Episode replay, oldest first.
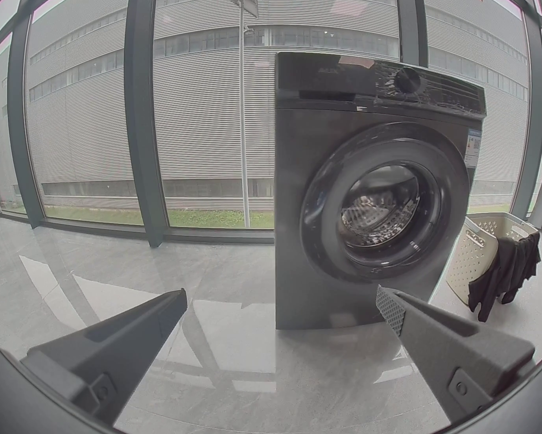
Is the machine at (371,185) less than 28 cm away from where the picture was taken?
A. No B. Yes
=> A
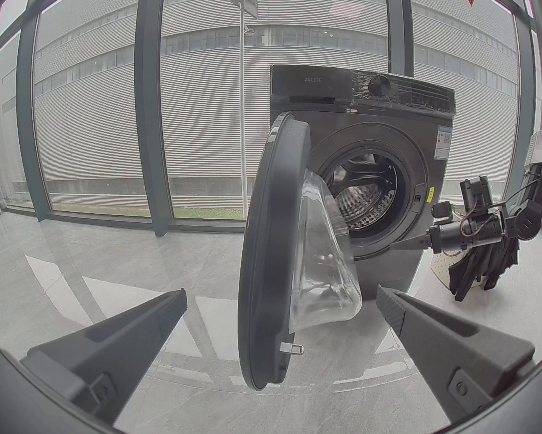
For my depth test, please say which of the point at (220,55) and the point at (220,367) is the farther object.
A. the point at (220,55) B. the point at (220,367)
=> A
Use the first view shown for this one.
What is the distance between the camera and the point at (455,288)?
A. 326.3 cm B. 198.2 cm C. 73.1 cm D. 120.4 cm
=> C
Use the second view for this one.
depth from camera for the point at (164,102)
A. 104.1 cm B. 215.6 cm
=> A
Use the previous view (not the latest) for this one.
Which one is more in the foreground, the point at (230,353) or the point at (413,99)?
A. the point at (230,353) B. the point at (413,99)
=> B
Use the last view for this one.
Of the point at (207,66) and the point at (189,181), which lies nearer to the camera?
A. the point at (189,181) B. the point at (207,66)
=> B
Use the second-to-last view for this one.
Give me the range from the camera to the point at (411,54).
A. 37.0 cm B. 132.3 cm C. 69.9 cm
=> C
